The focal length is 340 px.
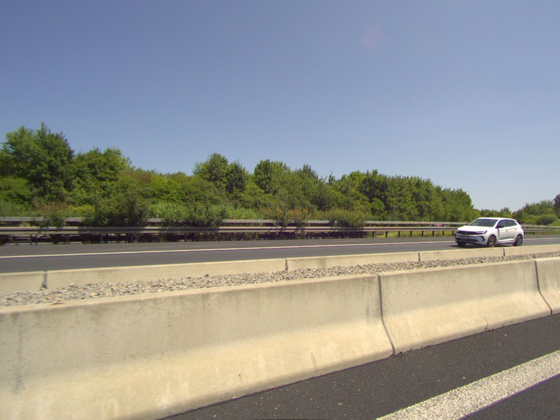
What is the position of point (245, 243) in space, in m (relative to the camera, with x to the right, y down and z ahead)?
(-1.59, 1.50, 16.17)

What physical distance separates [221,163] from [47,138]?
20.7 meters

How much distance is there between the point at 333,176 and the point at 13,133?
48.4m

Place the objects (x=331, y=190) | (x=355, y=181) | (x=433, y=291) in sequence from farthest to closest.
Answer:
(x=355, y=181)
(x=331, y=190)
(x=433, y=291)

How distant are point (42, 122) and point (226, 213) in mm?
30855

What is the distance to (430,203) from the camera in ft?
258

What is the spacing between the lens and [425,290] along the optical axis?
4220 millimetres

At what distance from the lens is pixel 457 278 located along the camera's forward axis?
4.55 metres

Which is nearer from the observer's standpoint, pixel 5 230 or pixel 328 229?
pixel 5 230

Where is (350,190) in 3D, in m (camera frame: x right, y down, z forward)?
(13.45, -3.65, 65.41)

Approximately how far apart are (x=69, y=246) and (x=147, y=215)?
182 inches

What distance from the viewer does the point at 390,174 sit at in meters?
74.6

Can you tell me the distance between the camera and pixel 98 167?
132 ft

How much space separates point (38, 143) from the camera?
3759cm

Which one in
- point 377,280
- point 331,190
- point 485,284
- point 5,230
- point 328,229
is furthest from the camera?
point 331,190

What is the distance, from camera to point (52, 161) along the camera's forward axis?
1427 inches

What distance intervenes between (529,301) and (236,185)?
46.0 metres

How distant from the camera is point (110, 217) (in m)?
16.4

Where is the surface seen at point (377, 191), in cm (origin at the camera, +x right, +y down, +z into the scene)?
(1924, -345, 6759)

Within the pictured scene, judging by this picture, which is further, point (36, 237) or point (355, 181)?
point (355, 181)

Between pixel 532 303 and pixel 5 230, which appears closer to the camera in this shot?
pixel 532 303

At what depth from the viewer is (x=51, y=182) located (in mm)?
36170

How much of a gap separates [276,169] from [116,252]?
5149cm
